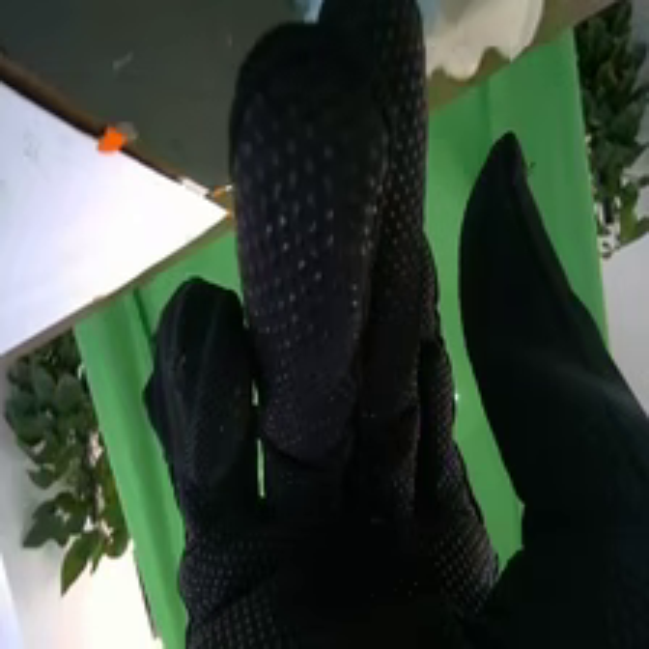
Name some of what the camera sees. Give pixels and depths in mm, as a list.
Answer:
- white sheet [88,218]: 203 mm

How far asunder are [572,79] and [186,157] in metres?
1.31

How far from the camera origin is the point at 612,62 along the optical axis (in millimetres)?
1992

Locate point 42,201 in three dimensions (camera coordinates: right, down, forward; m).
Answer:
(-0.147, -0.035, 0.167)

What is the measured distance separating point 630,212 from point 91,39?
311.9 centimetres

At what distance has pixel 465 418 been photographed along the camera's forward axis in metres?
1.22

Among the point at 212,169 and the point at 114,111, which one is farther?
the point at 212,169

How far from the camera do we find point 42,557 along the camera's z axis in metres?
2.46

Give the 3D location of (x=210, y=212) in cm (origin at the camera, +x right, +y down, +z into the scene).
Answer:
(-11.1, -5.8, 30.8)

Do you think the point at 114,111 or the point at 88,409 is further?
the point at 88,409

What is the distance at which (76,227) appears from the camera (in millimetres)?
207

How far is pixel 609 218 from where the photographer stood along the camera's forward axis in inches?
89.08

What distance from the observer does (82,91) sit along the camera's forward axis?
0.403ft

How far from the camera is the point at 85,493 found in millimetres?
2630

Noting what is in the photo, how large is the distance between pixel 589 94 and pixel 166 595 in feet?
9.08

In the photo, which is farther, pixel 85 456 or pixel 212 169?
pixel 85 456

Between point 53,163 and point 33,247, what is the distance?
0.257 ft

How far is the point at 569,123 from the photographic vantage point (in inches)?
43.23
